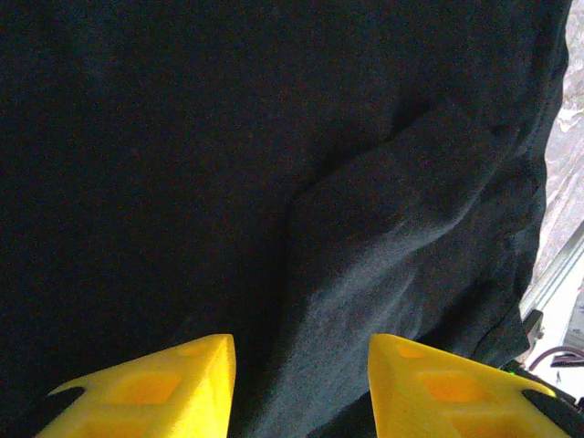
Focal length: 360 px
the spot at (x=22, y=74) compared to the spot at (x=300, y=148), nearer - the spot at (x=22, y=74)
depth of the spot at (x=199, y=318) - 10.0 cm
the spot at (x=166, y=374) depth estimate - 7.1 cm
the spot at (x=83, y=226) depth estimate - 7.4 cm
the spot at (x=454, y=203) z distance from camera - 13.0 cm
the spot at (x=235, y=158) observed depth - 9.3 cm
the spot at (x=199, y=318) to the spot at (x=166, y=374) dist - 2.9 cm
